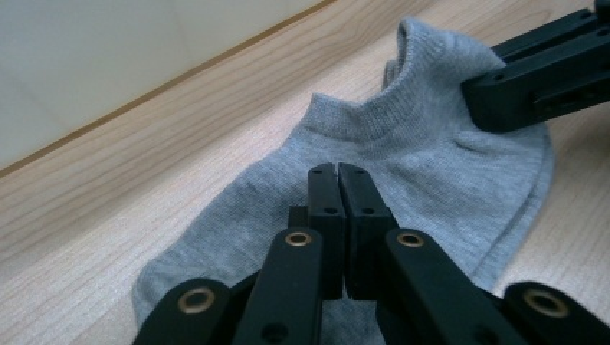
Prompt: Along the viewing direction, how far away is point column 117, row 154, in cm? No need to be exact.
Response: 13

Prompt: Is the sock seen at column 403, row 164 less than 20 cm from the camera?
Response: Yes

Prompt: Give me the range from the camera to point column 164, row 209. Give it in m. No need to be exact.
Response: 0.12

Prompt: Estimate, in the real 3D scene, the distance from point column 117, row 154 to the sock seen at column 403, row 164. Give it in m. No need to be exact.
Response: 0.11

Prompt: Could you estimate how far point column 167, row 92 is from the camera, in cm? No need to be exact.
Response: 14

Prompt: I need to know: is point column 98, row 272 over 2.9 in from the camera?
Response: Yes

